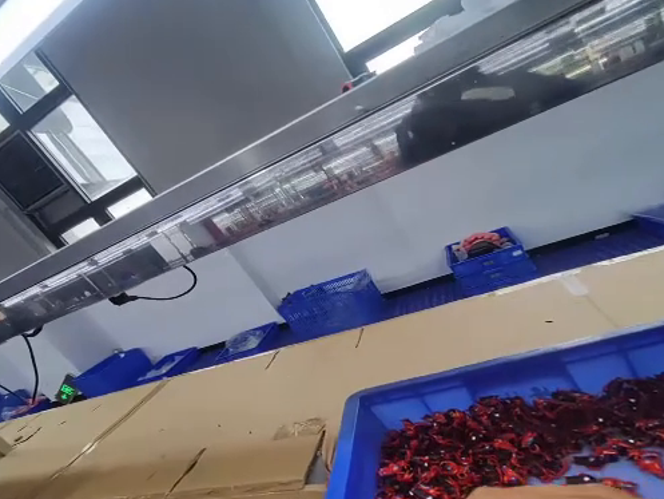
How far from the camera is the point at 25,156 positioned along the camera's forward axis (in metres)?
3.303

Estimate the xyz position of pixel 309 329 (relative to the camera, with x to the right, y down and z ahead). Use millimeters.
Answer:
(-166, 760, 2917)

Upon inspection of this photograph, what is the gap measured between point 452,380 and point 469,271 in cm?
217.8

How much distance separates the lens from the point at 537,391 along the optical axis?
50.8 cm

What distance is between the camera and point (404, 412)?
54.1 centimetres

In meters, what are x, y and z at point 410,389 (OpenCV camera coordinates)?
(0.105, 0.248, 0.536)

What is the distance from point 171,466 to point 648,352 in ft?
2.750

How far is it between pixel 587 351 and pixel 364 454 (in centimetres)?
29.9

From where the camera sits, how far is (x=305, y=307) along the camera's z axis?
3.094 metres

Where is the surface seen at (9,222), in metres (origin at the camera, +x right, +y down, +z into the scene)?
(-3.136, -0.344, 3.865)

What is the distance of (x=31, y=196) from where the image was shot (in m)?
3.634

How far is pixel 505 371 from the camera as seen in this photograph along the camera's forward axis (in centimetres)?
50.3

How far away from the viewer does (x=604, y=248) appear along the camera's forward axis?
3273mm

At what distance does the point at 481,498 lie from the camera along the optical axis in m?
0.193

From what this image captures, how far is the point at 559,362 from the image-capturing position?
19.21 inches
